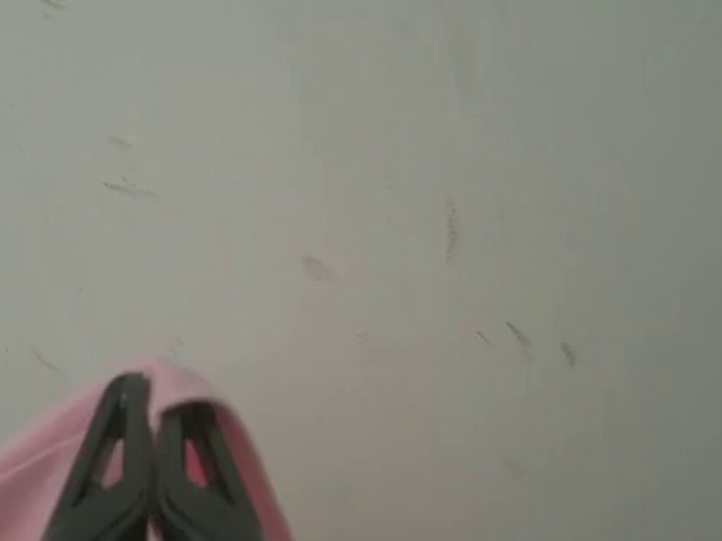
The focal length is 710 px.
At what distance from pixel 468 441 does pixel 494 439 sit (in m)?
0.01

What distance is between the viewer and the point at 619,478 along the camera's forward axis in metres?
0.36

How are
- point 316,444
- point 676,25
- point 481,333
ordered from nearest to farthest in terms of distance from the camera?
point 676,25 < point 481,333 < point 316,444

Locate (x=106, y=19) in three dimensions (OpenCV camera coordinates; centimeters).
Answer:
(-11.2, -11.3, 30.6)

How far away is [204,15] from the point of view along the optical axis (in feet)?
0.98

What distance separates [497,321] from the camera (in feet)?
1.11

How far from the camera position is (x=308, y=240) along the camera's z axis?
337 mm

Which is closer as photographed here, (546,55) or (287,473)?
(546,55)

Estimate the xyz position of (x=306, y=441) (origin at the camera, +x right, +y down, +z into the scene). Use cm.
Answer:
(-3.0, 9.5, 39.8)

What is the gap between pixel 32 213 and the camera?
1.198 ft

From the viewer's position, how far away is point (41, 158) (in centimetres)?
34.7

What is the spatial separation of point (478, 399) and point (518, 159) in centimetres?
11.8

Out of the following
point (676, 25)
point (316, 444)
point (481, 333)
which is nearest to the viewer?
point (676, 25)

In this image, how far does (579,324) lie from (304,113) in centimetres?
14.4

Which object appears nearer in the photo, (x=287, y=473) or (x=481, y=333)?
(x=481, y=333)

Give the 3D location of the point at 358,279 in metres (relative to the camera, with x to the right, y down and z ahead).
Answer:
(-0.003, 0.005, 0.341)

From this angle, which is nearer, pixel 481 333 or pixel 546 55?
pixel 546 55

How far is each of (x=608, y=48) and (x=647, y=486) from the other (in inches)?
7.82

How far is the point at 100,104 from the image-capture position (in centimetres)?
32.6

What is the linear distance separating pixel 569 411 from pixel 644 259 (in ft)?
0.26

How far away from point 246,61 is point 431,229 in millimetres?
106

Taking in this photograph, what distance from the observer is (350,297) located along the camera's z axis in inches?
13.68

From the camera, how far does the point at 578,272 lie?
0.32 metres
